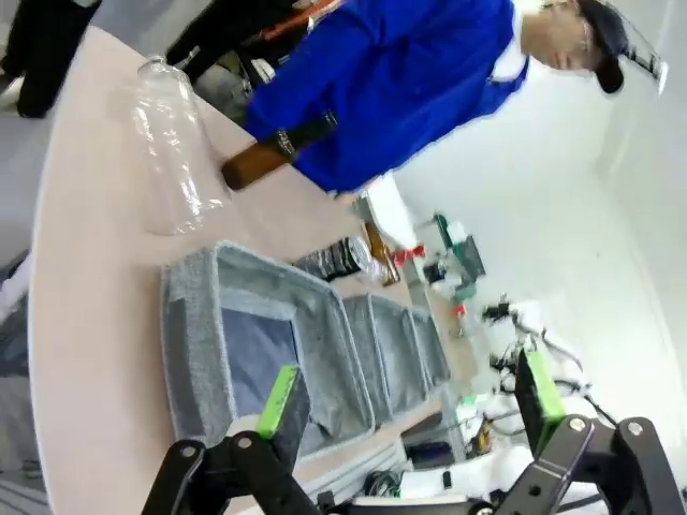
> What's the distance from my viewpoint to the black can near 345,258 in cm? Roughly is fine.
61 cm.
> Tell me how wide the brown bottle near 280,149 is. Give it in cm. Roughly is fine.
5 cm.
